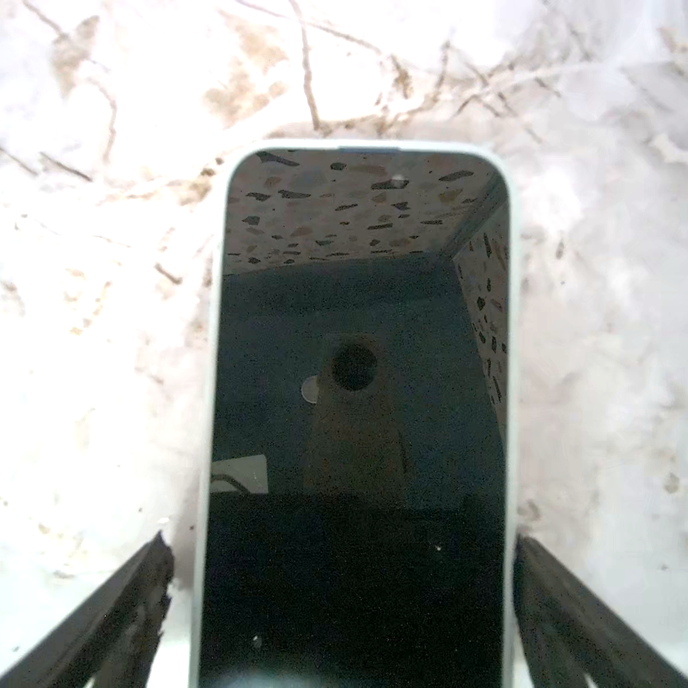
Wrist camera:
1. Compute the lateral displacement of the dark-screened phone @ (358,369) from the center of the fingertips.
0.2 inches right
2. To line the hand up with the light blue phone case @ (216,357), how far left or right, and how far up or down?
1.2 inches left and 1.6 inches up
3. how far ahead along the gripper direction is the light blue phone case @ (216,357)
0.9 inches
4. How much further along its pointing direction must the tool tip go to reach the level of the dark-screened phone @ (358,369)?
0.8 inches
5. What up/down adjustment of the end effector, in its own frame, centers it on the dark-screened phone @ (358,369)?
1.5 inches up
